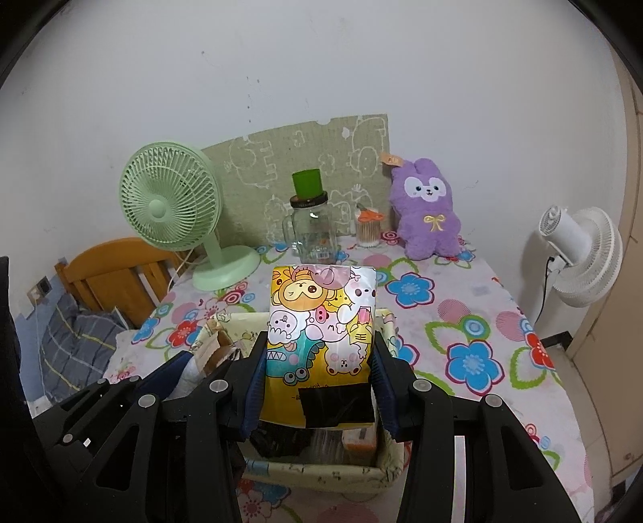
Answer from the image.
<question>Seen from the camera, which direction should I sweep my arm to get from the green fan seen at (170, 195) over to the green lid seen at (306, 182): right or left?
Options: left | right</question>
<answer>right</answer>
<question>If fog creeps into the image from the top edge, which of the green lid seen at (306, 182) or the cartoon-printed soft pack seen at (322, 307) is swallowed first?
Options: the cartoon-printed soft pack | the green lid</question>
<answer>the green lid</answer>
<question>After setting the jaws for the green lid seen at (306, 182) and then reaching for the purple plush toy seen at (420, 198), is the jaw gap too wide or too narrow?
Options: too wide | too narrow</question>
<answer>too narrow</answer>
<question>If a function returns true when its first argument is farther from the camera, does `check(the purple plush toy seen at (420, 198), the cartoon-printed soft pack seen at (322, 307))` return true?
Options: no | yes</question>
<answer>yes</answer>
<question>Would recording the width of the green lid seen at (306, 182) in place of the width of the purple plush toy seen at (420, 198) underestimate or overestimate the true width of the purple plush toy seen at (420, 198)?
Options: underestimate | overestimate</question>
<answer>underestimate</answer>
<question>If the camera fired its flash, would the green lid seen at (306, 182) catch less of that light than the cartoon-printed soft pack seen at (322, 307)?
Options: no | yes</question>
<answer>yes</answer>
